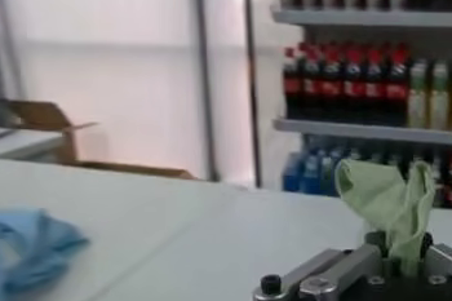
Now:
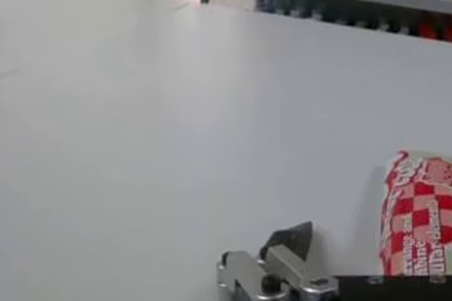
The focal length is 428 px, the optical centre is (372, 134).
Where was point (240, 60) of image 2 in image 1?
[272, 255]
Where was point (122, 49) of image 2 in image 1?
[180, 253]
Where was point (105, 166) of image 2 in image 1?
out of view
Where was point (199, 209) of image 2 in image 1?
out of view
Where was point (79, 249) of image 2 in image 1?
out of view
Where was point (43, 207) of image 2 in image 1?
out of view
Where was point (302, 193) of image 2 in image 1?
out of view
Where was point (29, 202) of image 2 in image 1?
out of view
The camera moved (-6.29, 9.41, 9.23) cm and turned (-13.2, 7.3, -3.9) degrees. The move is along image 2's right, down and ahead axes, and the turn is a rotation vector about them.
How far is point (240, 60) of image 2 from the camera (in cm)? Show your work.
Same point in image 1: (272, 255)
Lens distortion: small
With the camera's turn undone = (272, 255) rotated by (13.2, -7.3, 3.9) degrees = (212, 147)
Disparity in y = 147 - 60 = 87 px
Pixels from centre = 147 - 134 = 13 px
Depth = (focal length * move down - pixels from centre * move ahead) / disparity = (428 * 9.41 - 13 * 9.23) / 87 = (4027.48 - 119.99) / 87 = 3907.49 / 87 = 44.9 cm
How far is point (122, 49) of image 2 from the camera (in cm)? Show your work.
Same point in image 1: (180, 253)
Lens distortion: small
With the camera's turn undone = (180, 253) rotated by (13.2, -7.3, 3.9) degrees = (113, 140)
Disparity in y = 140 - 49 = 91 px
Pixels from centre = 140 - 134 = 6 px
Depth = (focal length * move down - pixels from centre * move ahead) / disparity = (428 * 9.41 - 6 * 9.23) / 91 = (4027.48 - 55.38) / 91 = 3972.1 / 91 = 43.6 cm
